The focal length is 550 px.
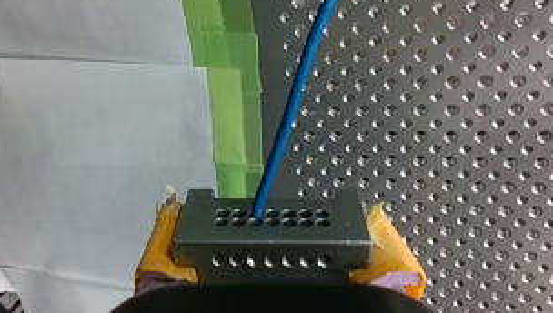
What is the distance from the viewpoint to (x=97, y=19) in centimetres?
41.1

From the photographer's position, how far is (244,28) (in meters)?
0.386

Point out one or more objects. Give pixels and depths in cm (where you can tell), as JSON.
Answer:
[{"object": "perforated metal table", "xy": [513, 97], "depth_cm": 36.7}, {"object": "grey multi-holed metal connector", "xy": [273, 228]}]

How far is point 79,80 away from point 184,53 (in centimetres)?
10.0

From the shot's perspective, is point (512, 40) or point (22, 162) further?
point (22, 162)

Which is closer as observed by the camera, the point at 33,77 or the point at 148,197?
the point at 33,77

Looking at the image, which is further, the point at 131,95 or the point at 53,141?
the point at 53,141

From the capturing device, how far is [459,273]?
1.446 ft

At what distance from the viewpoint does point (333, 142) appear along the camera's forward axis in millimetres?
412

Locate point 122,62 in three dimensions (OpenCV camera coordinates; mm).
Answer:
(-120, -73, 423)

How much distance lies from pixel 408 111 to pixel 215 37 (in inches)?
5.81

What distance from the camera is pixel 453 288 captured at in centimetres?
44.9

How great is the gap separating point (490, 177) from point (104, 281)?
386 millimetres

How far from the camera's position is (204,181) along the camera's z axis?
459 mm

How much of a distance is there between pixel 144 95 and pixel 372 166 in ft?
0.612

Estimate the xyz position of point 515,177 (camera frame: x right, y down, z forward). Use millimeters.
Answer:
(169, 15, 393)

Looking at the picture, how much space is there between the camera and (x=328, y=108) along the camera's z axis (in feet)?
1.312

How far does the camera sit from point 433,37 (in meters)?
0.361
